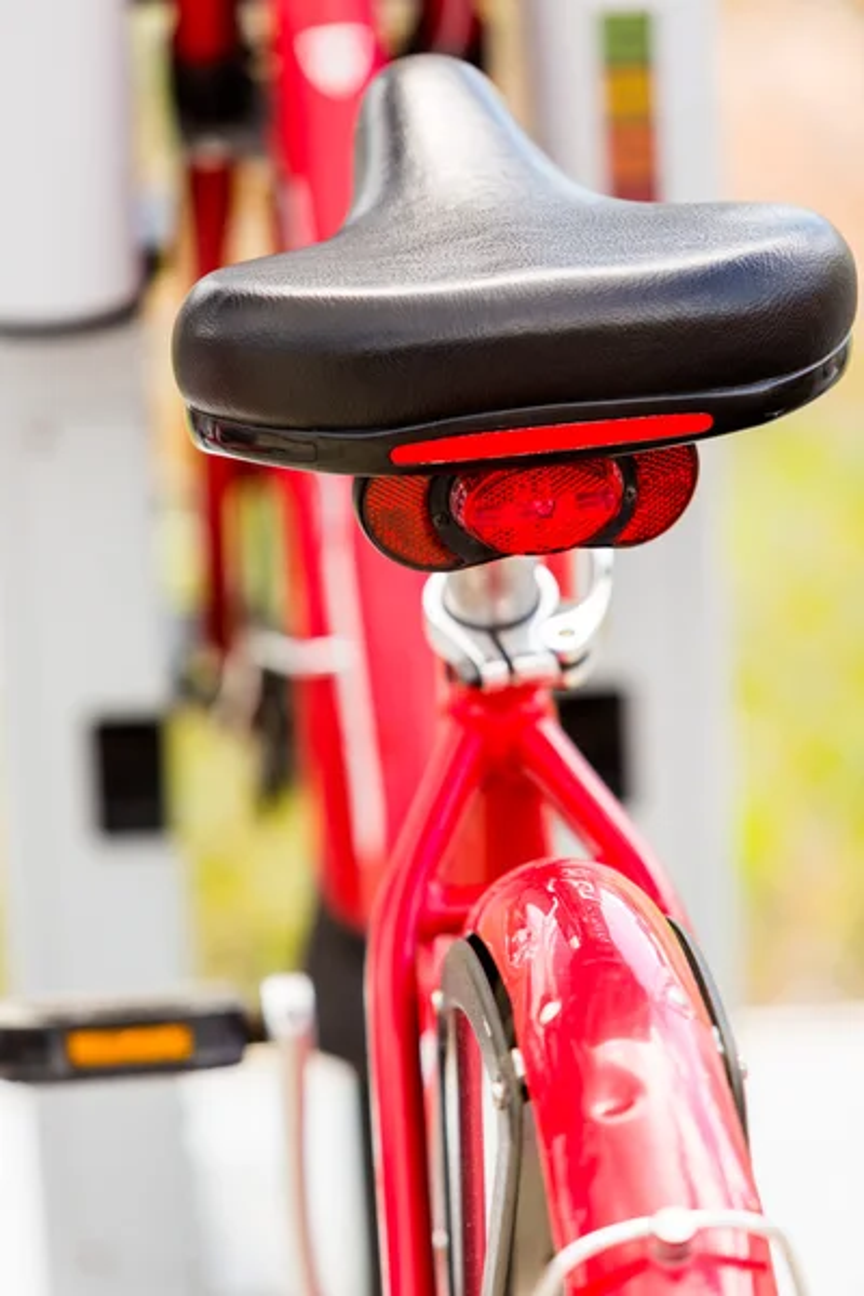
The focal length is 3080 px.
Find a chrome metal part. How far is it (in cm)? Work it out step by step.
Position in the image: (517, 623)
Edges: (426, 627), (605, 614)
Apparent size = √((605 − 426)² + (627 − 614)²) = 179 px
Actual size ≈ 6.1 cm
Distance from the camera = focal length × actual size / apparent size = 3080 × 6.1 / 179 = 105.0 cm
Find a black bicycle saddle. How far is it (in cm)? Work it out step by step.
Position in the image: (506, 303)
Edges: (176, 329), (849, 290)
Apparent size = √((849 − 176)² + (329 − 290)²) = 674 px
Actual size ≈ 20.1 cm
Distance from the camera = focal length × actual size / apparent size = 3080 × 20.1 / 674 = 91.9 cm
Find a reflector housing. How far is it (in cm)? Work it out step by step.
Position in the image: (538, 506)
Edges: (454, 515), (623, 495)
Apparent size = √((623 − 454)² + (515 − 495)²) = 170 px
Actual size ≈ 5.3 cm
Distance from the camera = focal length × actual size / apparent size = 3080 × 5.3 / 170 = 96.0 cm
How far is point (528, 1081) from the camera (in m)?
0.921
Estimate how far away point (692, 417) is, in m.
0.923
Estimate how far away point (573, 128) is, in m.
1.331
